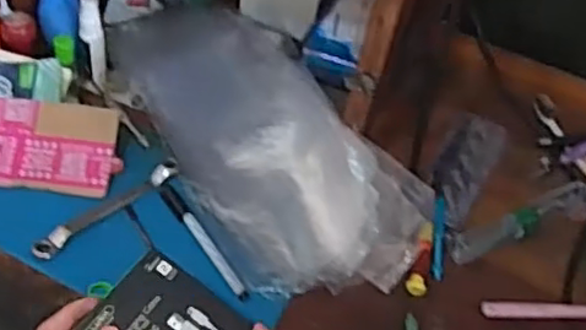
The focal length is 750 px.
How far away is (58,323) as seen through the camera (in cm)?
48.1

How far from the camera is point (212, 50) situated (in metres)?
0.828

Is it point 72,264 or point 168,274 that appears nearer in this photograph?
point 168,274

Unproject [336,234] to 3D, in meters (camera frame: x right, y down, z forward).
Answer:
(0.037, 0.062, 0.668)

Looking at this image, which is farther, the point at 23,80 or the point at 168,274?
the point at 23,80

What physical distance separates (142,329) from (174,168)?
0.798 feet

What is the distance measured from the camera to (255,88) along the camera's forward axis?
31.10 inches

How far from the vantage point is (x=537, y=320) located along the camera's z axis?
670 mm

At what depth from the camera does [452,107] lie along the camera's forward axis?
32.45 inches

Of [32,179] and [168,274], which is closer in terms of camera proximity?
[168,274]

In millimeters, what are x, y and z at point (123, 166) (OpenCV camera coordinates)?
(-163, 1, 709)

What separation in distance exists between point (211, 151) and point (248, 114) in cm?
5.9

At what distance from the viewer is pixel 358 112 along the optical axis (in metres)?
0.662

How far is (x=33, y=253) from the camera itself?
2.069 feet

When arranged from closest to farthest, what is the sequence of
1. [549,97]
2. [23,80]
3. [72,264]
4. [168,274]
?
[168,274] < [72,264] < [23,80] < [549,97]

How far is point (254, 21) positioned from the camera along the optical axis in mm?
859

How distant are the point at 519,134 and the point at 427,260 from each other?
21.1 cm

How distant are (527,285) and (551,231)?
75 mm

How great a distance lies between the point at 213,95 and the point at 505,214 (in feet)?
1.014

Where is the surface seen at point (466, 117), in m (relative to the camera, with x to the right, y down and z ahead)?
(0.180, -0.050, 0.818)

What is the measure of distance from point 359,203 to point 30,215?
0.295 metres

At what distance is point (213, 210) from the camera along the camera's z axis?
2.279 feet

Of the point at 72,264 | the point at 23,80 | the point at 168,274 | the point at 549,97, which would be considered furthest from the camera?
the point at 549,97
